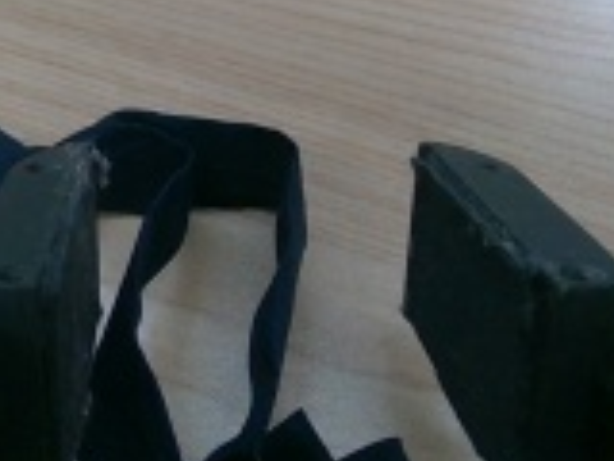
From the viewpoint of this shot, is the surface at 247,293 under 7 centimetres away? Nope.
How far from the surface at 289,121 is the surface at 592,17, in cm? Around 6.1 centimetres.
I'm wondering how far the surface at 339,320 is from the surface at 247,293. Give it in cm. Around 1.5 centimetres.
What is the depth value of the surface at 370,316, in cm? Around 13.1 centimetres.
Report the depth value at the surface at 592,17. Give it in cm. Around 16.2 centimetres.
